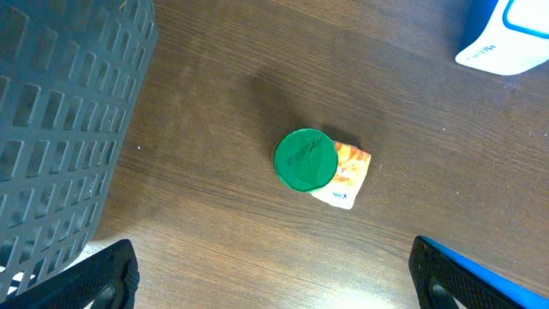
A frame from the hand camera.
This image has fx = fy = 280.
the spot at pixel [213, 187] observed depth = 36.4cm
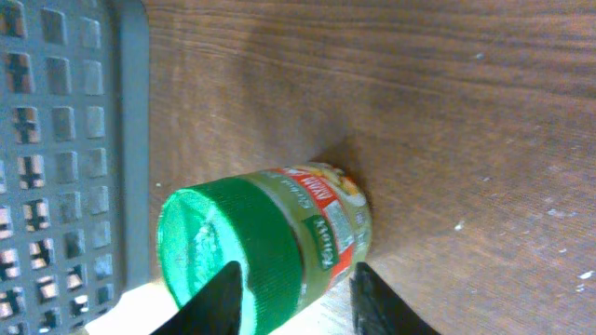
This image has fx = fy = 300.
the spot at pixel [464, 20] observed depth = 12.1cm
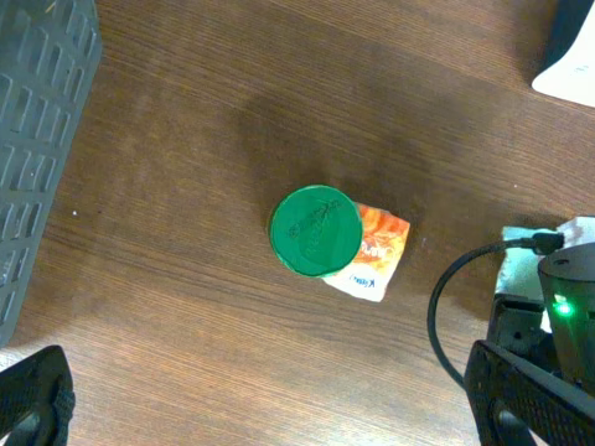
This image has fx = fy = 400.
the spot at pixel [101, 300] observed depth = 35.0cm
